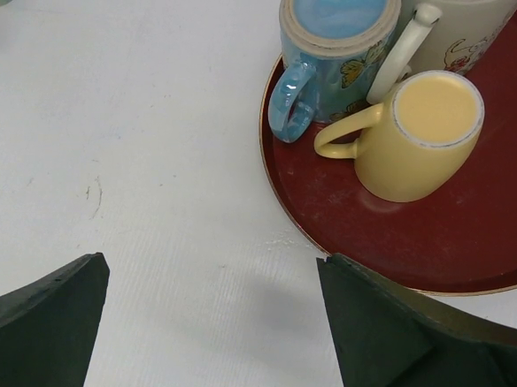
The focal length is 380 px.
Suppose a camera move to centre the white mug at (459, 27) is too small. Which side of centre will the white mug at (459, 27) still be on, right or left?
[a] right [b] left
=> [a]
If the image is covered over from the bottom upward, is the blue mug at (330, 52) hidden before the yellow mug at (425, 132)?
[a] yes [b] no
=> [b]
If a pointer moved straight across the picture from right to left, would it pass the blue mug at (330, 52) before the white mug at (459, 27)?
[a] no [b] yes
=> [a]
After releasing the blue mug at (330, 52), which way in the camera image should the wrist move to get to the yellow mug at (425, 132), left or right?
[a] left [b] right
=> [b]
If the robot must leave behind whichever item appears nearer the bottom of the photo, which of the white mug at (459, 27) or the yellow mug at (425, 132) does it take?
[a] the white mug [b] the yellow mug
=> [a]
